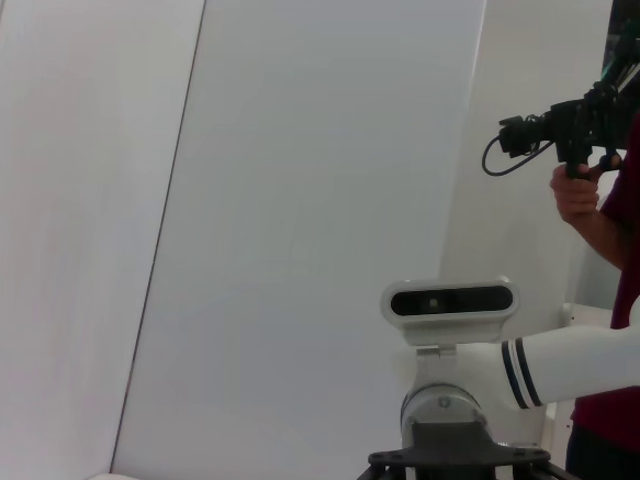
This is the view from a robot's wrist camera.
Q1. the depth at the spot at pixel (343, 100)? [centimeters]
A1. About 93.7 centimeters from the camera.

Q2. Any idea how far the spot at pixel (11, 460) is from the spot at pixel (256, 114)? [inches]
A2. Around 20.7 inches, point to point.

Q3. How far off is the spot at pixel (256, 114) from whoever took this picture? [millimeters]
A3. 942 millimeters from the camera.

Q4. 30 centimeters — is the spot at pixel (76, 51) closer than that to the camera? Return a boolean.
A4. false

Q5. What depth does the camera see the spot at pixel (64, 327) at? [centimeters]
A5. The depth is 74.4 centimeters.

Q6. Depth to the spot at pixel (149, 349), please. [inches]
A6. It's 36.4 inches away.

